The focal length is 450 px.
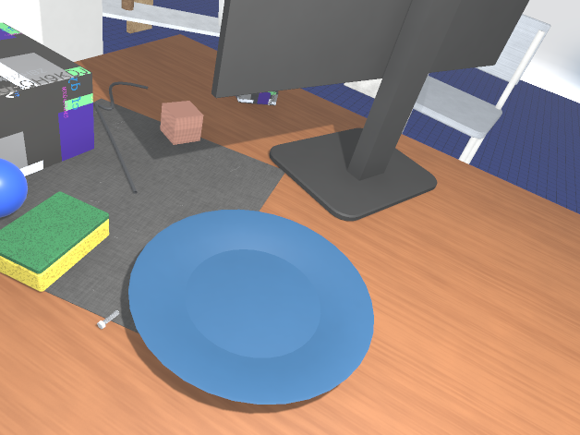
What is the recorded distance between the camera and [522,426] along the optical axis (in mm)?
399

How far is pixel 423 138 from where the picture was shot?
2.785m

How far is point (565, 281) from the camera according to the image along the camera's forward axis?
0.581 meters

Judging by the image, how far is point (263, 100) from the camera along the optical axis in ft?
2.473

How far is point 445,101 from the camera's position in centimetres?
203.5

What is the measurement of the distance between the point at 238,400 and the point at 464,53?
22.15 inches

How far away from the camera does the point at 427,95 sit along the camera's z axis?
2.033m

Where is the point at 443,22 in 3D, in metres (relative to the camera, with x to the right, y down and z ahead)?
(0.176, -0.223, 0.520)

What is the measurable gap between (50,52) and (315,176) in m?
0.344

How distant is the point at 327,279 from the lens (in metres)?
0.465

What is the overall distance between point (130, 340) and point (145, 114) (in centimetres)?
37.6

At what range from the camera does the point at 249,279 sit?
17.58 inches

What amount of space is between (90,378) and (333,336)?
7.93 inches

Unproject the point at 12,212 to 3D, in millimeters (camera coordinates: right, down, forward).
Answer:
(-263, -4, 430)

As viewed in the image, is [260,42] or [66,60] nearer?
[260,42]

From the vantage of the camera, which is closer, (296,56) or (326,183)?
(296,56)

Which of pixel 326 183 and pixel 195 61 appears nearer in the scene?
pixel 326 183
